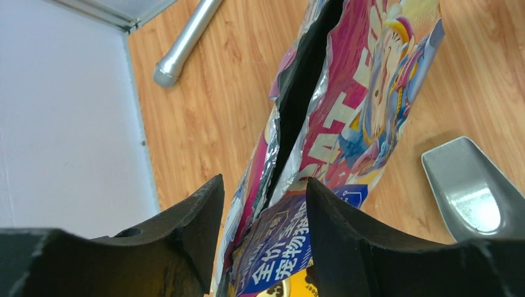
What forward distance along the tool axis separates the fingertips from the cat-food bag seen at (356, 63)?
1: 3.8 centimetres
2: 7.3 centimetres
Answer: 1
Give me the side offset to the cat-food bag seen at (356, 63), measured from the fingertips.
1: right 4.6 centimetres
2: left 4.6 centimetres
Answer: 1
